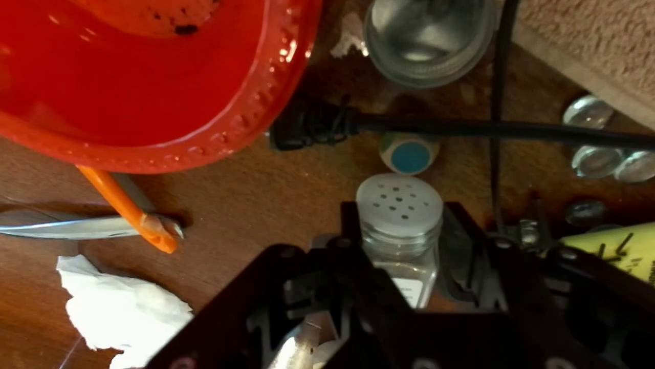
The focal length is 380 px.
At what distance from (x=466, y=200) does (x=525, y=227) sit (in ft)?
0.107

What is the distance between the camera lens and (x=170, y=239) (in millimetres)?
223

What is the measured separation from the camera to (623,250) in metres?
0.173

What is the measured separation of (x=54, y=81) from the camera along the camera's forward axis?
0.140 meters

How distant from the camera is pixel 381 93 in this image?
0.520ft

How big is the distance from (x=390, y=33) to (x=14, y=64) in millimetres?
135

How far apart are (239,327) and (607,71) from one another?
0.151 m

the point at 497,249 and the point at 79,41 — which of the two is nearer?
the point at 497,249

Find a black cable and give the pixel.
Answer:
[451,129]

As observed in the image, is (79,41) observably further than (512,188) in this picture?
No

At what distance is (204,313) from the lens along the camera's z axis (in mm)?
92

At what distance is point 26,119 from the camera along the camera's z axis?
13.3 centimetres

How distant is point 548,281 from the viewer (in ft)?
0.379

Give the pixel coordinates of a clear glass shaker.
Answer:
(399, 218)

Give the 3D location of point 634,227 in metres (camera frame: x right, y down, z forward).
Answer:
(0.140, 0.019, 0.173)

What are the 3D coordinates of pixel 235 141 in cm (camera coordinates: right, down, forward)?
(-3.1, -1.5, 12.5)

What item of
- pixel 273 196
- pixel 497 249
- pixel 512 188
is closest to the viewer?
pixel 497 249

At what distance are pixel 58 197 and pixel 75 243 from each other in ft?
0.143

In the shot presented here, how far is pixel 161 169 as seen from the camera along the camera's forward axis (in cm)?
13.8
